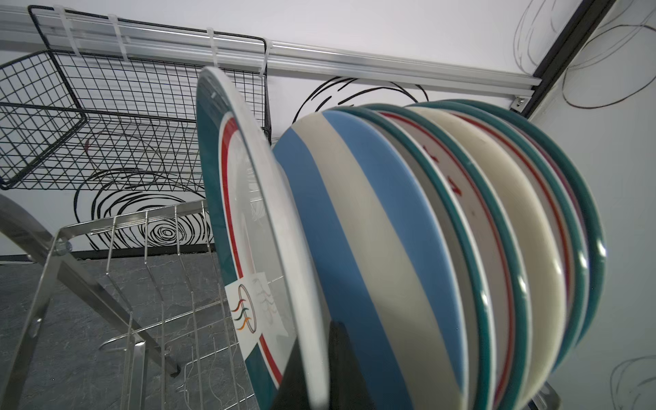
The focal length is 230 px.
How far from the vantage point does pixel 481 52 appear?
0.409m

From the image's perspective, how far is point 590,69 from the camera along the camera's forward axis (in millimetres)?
393

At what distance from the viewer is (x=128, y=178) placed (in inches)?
18.23

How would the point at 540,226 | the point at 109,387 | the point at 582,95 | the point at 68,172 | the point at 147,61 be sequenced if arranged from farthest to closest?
the point at 68,172, the point at 582,95, the point at 109,387, the point at 147,61, the point at 540,226

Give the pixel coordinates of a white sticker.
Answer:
[256,308]

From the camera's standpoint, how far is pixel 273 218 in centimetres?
6.6

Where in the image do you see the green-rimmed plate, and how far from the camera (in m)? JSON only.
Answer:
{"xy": [209, 148], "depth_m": 0.177}

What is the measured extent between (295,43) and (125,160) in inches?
14.90

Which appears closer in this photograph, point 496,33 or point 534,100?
point 496,33

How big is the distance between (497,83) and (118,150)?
0.720 m

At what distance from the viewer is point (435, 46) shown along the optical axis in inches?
15.25

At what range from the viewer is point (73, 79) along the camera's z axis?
30.9 centimetres

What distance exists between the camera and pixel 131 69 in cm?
31.8

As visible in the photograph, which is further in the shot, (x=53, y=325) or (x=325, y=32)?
(x=53, y=325)

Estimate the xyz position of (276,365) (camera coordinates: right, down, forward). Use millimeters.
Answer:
(-32, 111, 168)

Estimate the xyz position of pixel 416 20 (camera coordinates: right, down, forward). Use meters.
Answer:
(0.151, -0.270, 0.359)

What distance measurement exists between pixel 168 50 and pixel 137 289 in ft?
1.435

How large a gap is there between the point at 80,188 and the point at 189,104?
312 mm

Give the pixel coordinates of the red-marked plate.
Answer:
(458, 180)

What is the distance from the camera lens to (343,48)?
36.7 cm
